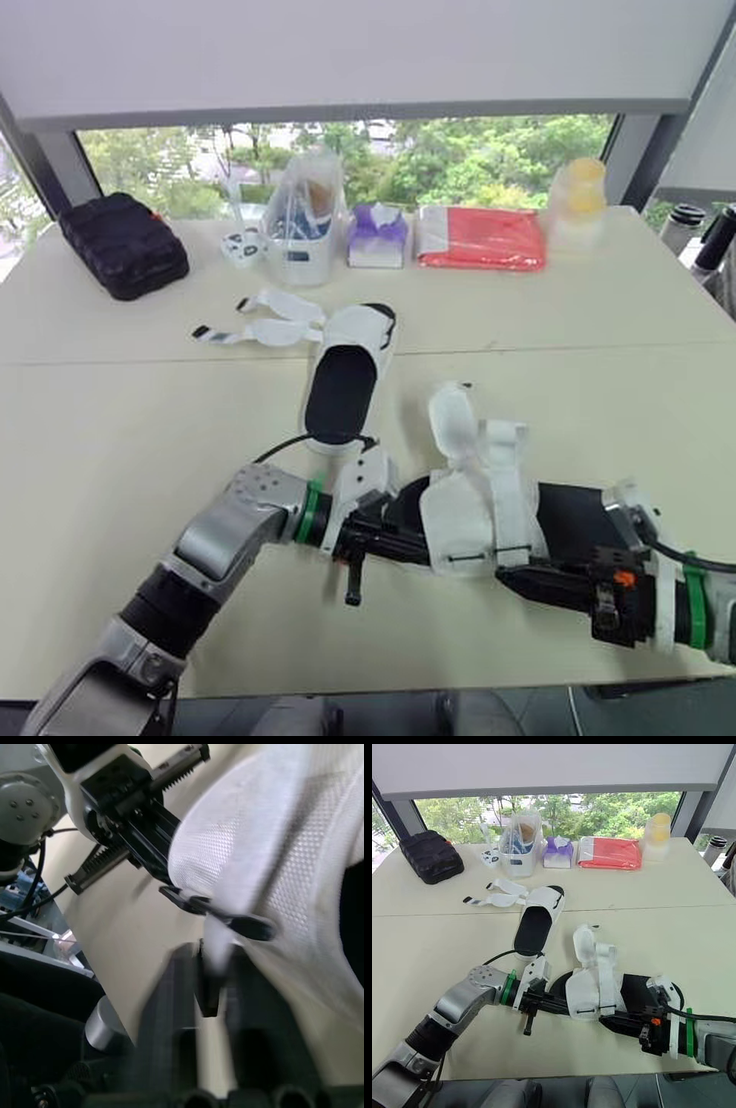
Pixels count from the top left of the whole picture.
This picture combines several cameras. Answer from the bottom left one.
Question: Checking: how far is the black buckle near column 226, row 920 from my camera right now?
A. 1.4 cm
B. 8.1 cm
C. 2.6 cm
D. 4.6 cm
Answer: B.

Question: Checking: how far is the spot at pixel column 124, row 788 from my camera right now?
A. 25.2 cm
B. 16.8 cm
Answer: B.

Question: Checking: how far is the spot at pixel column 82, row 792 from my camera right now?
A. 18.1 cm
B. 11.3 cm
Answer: A.

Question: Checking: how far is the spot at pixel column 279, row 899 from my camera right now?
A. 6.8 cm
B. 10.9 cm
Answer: A.

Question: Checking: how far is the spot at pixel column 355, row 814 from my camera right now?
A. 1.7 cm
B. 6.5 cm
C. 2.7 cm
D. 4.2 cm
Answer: B.

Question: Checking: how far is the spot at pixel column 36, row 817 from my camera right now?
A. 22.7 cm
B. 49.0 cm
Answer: A.

